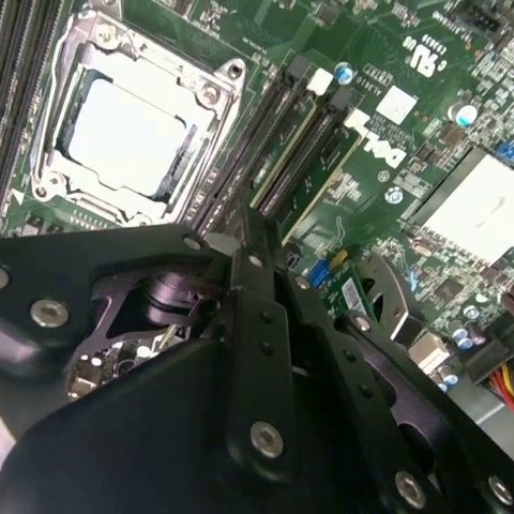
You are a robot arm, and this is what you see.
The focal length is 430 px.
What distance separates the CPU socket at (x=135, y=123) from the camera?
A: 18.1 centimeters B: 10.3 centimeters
A
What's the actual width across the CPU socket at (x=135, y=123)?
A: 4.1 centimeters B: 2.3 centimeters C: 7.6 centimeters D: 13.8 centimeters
C
